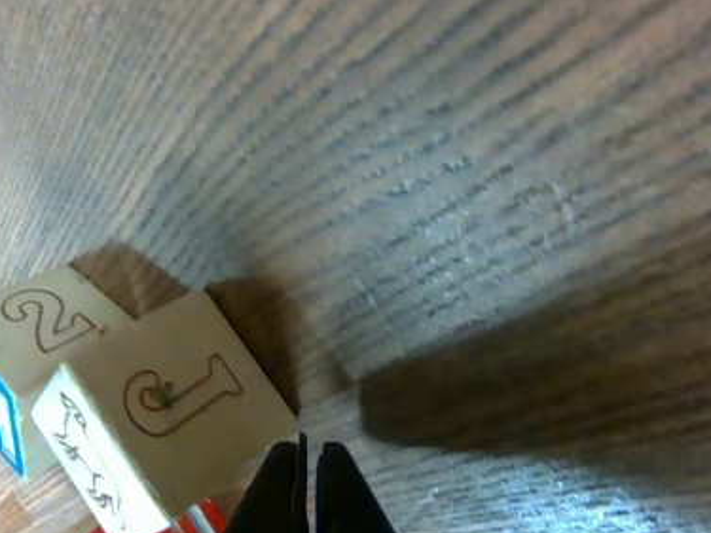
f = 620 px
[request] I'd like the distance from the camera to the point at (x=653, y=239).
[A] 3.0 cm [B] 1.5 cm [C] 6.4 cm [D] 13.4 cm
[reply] C
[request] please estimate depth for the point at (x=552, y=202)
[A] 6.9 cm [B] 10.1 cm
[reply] A
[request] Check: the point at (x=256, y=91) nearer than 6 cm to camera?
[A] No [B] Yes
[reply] A
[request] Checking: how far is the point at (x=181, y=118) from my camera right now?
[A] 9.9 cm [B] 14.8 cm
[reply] A
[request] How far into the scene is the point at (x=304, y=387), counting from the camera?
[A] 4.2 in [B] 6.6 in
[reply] A
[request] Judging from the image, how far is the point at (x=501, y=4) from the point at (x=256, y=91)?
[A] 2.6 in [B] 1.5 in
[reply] B
